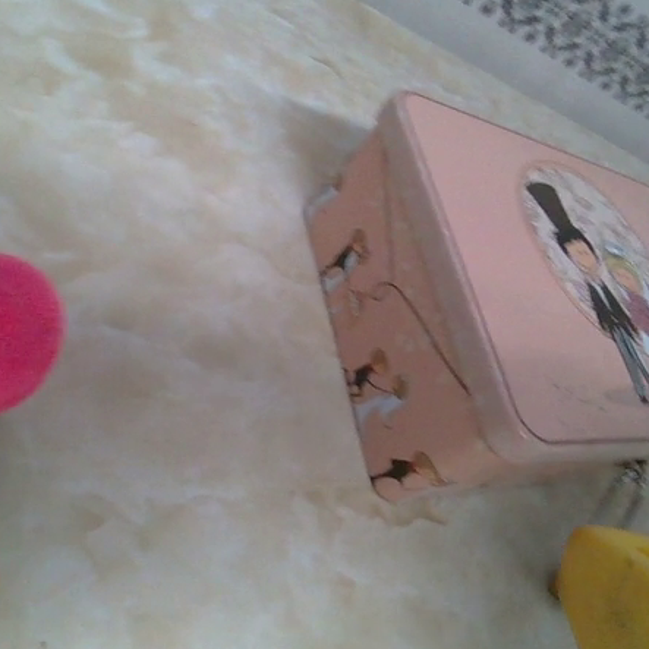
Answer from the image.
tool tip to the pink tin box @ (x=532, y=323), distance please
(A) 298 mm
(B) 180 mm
(B) 180 mm

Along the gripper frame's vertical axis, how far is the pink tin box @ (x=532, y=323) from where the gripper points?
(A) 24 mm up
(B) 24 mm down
(B) 24 mm down

